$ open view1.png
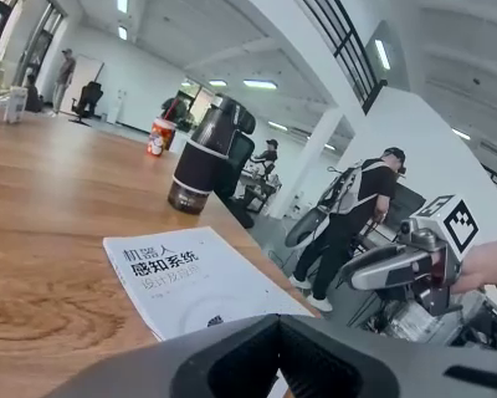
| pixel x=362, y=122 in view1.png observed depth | 3.47 meters |
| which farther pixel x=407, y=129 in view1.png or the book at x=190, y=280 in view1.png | Pixel x=407, y=129 in view1.png |
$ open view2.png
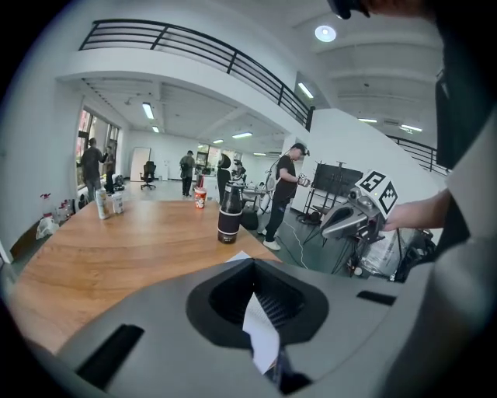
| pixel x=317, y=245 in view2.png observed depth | 2.04 meters |
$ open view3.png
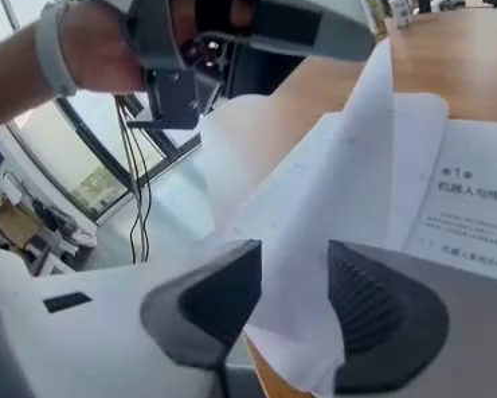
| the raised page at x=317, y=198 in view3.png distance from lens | 0.20 meters |
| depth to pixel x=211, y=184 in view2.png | 3.91 meters |
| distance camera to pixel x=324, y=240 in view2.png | 2.21 meters |
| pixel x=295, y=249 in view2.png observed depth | 1.85 meters |
